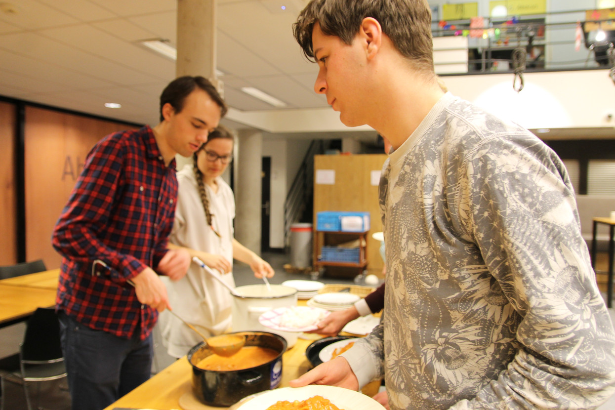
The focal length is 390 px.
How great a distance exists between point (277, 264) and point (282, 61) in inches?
203

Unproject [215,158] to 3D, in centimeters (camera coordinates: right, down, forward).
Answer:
(-52, -26, 218)

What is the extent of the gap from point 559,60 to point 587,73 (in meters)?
2.43

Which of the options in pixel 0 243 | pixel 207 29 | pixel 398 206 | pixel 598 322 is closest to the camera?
pixel 598 322

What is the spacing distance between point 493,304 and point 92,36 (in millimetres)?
4227

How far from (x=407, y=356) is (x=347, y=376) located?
27cm

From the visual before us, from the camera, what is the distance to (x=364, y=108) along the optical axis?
0.73m

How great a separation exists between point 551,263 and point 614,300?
648 cm

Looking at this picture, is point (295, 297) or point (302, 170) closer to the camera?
point (295, 297)

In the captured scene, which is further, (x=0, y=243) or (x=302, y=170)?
(x=302, y=170)

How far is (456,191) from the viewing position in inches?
23.8

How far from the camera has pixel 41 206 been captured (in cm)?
664

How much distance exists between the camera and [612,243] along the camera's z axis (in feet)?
16.5

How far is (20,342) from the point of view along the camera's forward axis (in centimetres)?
417

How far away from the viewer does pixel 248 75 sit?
499 centimetres

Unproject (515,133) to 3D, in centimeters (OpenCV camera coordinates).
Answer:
(30, -10, 56)

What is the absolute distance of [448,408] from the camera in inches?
24.9

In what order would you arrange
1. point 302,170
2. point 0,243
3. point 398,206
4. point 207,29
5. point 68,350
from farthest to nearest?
1. point 302,170
2. point 0,243
3. point 207,29
4. point 68,350
5. point 398,206

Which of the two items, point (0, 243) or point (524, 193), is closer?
point (524, 193)

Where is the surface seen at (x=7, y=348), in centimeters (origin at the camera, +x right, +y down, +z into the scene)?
(-312, 150, 401)

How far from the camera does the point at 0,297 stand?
9.32 feet

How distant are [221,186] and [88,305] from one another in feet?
3.51

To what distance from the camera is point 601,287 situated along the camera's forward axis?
635 cm
